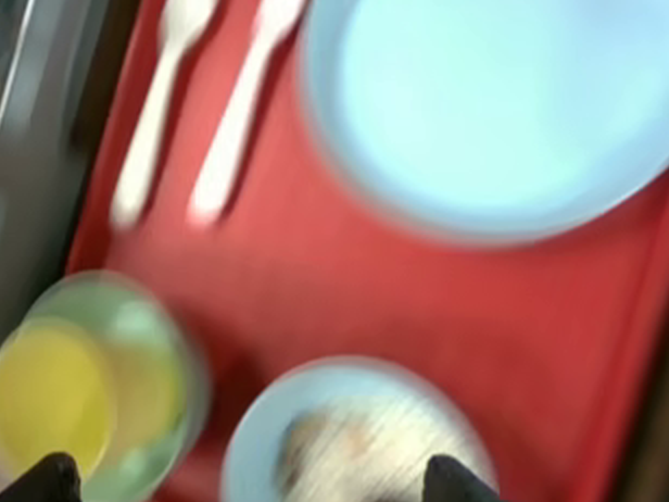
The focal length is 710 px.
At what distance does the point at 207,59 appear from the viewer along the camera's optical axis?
15.78 inches

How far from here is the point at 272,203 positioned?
382 mm

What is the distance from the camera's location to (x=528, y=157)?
341mm

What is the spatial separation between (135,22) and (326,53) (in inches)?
5.46

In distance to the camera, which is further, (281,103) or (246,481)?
(281,103)

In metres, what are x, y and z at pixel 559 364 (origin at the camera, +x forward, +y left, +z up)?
(0.333, -0.100, -0.051)

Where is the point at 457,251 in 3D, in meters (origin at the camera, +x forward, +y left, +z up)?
(0.351, -0.058, 0.000)

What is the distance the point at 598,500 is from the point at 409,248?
0.137 m

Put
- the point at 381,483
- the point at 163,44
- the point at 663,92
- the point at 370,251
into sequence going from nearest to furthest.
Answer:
1. the point at 663,92
2. the point at 381,483
3. the point at 370,251
4. the point at 163,44

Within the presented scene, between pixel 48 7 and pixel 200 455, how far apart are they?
263 millimetres

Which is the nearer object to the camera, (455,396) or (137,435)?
(137,435)

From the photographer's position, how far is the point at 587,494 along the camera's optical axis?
0.319m

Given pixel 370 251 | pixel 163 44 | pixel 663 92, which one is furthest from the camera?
pixel 163 44

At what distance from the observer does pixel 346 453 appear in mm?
350

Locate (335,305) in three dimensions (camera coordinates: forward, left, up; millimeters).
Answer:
(368, 0, -28)

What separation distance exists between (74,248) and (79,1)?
146mm

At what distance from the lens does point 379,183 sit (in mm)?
354

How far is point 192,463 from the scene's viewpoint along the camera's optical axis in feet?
1.262

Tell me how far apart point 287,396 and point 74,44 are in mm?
236

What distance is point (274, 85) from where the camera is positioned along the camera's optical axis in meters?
0.386

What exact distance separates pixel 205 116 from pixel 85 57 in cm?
8.2

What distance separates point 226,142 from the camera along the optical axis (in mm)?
387
